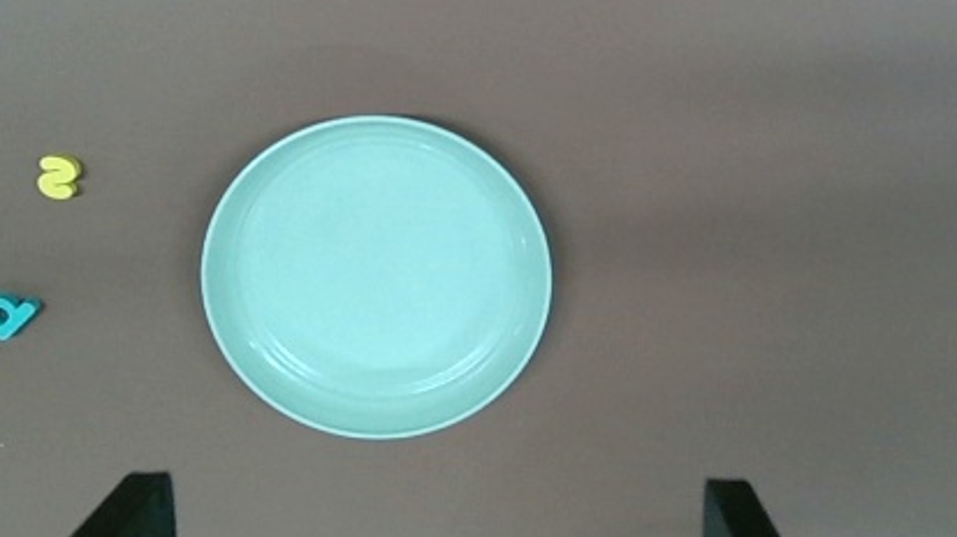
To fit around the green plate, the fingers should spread 0.199 m.
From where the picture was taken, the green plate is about 0.531 m away.
